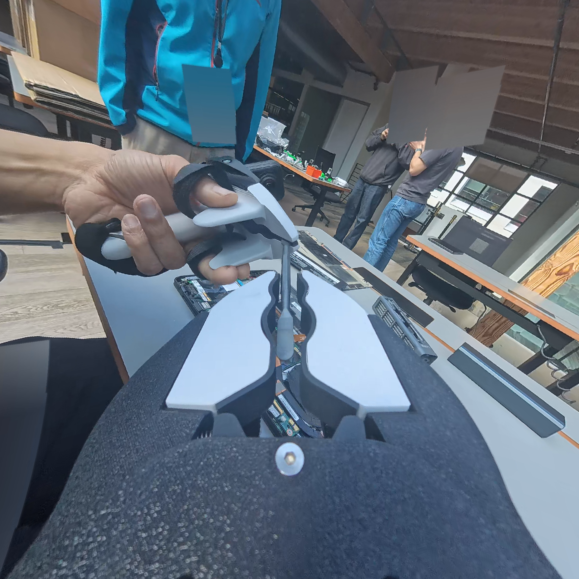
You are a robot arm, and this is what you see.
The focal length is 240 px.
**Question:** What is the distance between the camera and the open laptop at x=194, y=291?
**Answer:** about 36.9 centimetres

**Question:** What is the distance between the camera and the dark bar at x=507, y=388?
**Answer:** about 44.3 centimetres

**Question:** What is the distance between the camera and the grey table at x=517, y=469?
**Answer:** about 34.0 centimetres

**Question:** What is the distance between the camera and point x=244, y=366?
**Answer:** about 7.3 centimetres

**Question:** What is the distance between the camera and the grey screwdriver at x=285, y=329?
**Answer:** about 12.6 centimetres

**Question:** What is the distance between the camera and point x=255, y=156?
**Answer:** about 292.5 centimetres

